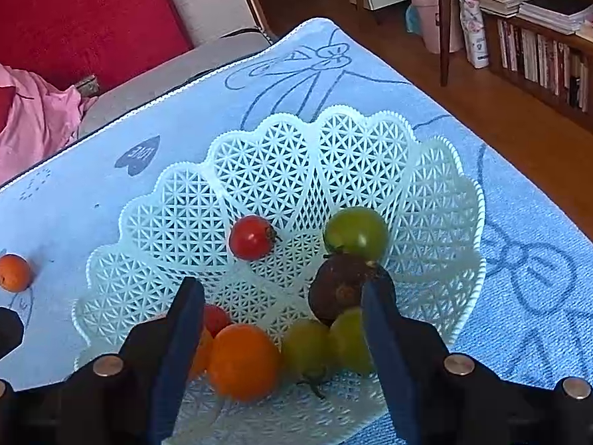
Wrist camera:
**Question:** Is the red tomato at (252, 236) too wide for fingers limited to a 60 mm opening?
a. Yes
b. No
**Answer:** b.

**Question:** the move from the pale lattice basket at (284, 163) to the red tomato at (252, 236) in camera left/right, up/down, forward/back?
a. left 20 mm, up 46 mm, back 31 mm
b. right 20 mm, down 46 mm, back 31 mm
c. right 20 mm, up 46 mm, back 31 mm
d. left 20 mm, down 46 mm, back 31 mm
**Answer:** d.

